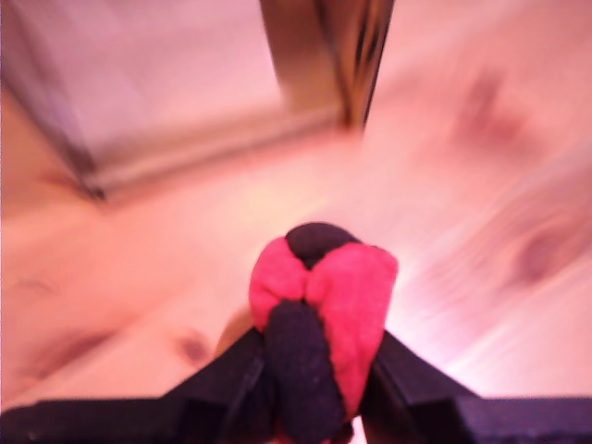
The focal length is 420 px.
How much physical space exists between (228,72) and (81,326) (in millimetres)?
145

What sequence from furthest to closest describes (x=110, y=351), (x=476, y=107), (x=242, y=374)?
(x=476, y=107), (x=110, y=351), (x=242, y=374)

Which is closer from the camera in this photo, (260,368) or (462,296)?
(260,368)

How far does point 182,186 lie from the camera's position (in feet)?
0.674

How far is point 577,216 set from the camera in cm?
20.0

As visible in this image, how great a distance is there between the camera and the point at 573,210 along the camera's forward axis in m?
0.202

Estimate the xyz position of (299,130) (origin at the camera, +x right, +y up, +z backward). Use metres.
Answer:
(0.000, 0.050, -0.221)

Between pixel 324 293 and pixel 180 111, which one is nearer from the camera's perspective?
pixel 324 293

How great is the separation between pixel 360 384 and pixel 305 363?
13 mm

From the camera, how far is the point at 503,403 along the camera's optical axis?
0.176ft

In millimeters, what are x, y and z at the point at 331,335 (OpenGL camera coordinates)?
(7, -22, -85)

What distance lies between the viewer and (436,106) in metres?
0.226

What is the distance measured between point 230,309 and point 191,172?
0.073 m

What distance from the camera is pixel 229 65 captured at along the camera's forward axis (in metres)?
0.228

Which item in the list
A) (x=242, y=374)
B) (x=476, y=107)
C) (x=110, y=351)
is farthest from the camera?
(x=476, y=107)

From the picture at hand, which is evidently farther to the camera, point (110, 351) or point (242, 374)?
point (110, 351)

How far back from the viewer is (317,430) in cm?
7.8

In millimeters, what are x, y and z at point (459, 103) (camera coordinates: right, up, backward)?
(87, 66, -227)

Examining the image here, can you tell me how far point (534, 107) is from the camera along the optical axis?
0.742 feet

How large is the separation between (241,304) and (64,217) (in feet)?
0.312

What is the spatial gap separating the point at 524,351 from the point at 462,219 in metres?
0.063

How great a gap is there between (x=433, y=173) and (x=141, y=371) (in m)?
0.161

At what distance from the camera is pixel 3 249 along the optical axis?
0.191 meters
